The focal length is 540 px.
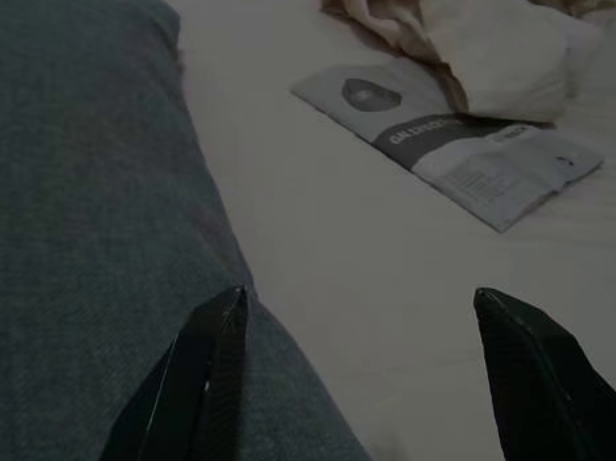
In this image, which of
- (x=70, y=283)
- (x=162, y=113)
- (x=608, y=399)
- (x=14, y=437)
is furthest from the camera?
(x=162, y=113)

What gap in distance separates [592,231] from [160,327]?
1.026 feet

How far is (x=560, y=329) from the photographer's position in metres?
0.09

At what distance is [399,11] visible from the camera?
0.50 meters

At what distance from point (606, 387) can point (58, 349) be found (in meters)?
0.11

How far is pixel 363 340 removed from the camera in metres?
0.26

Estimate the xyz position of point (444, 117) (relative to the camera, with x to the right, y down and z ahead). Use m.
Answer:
(0.111, -0.092, 0.433)

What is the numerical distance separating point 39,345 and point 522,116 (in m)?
0.41

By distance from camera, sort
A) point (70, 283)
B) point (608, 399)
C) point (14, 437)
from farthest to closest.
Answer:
point (70, 283), point (14, 437), point (608, 399)

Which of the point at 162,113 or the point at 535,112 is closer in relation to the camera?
the point at 162,113

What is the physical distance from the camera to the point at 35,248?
0.14 metres

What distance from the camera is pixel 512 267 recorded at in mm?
316

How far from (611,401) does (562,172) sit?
356mm

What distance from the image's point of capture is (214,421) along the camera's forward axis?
0.265 feet

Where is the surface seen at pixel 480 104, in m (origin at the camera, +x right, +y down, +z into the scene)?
(0.138, -0.101, 0.425)

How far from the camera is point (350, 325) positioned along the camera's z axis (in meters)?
0.27

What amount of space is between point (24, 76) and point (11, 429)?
0.484ft

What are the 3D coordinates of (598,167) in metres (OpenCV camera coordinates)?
(0.226, -0.050, 0.412)

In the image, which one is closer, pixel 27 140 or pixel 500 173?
pixel 27 140

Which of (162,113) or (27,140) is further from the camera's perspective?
(162,113)

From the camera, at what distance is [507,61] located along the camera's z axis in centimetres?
43.8

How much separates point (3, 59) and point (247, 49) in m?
0.31

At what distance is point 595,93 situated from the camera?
50.9 centimetres
